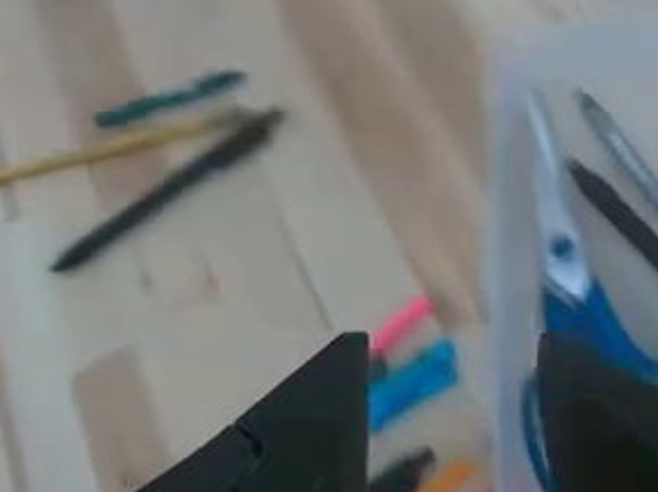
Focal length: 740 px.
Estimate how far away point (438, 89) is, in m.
0.363
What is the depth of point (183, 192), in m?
0.381
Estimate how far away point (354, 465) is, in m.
0.086
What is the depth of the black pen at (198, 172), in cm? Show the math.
Real size ≈ 14.2 cm
Edges: (58, 272), (281, 114)
Size in pixels = sqrt((281 - 58)^2 + (272 - 114)^2) = 273 px
Distance = focal length * real size / size in pixels = 740 * 14.2 / 273 = 38.5 cm
